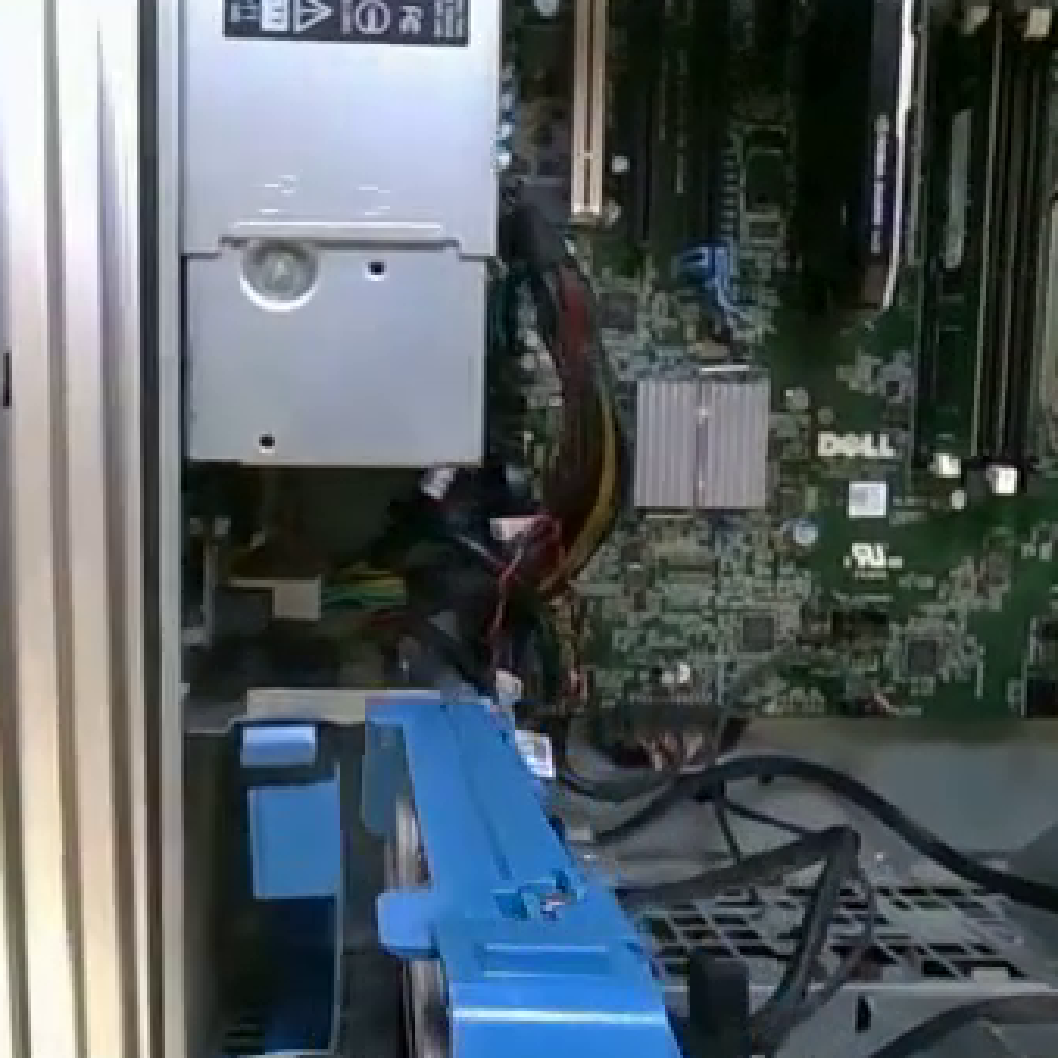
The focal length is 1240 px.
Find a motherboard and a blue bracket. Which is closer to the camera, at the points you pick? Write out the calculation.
Motherboard: pixel (962, 176), depth ~ 41.0 cm
Blue bracket: pixel (288, 775), depth ~ 28.6 cm
Compare the depths: 28.6 < 41.0
Answer: blue bracket
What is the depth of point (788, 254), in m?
0.415
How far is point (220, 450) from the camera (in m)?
0.271
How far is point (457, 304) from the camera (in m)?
0.269
